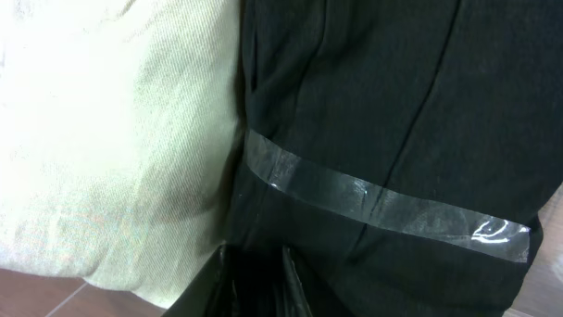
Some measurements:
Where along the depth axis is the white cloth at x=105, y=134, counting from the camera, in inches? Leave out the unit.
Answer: 4.3
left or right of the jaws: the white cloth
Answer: left
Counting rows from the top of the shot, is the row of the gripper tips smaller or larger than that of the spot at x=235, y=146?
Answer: larger
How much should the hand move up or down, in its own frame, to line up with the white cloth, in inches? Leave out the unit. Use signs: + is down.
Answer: -1.2
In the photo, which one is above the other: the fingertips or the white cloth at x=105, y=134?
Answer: the white cloth at x=105, y=134
